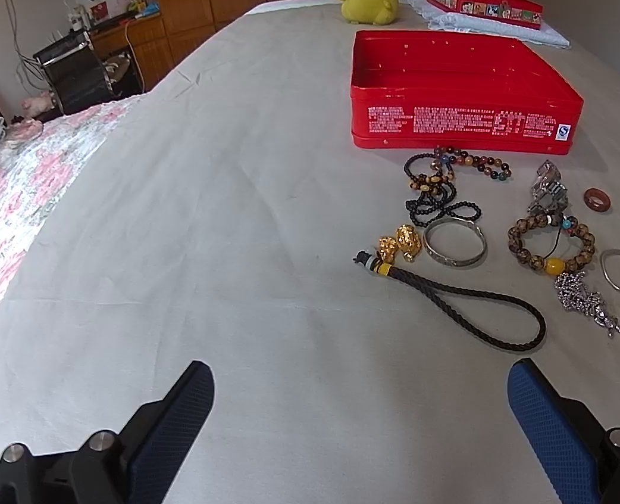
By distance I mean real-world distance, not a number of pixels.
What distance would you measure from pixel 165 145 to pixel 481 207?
1.235 ft

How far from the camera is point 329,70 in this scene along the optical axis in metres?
0.518

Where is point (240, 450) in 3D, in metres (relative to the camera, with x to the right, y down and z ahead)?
(-0.043, 0.112, 0.186)

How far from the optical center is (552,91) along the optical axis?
0.346 m

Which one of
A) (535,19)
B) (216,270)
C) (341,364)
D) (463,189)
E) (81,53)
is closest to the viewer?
(341,364)

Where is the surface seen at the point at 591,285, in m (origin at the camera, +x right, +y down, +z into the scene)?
(0.212, 0.025, 0.217)

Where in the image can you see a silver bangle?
[455,243]

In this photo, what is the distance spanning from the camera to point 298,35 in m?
0.685

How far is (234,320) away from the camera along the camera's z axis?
245 millimetres

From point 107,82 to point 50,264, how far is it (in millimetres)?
2160

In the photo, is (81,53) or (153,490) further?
(81,53)

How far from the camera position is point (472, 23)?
63.1 cm

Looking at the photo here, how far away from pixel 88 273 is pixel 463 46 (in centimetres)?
56.4

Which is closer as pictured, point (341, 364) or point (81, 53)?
point (341, 364)

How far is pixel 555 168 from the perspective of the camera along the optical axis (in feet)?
0.922

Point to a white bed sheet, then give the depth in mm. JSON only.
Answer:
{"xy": [217, 222], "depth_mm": 315}

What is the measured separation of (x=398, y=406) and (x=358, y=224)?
0.149m

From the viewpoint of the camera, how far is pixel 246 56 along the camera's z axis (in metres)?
0.624

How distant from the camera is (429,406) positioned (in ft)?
0.611
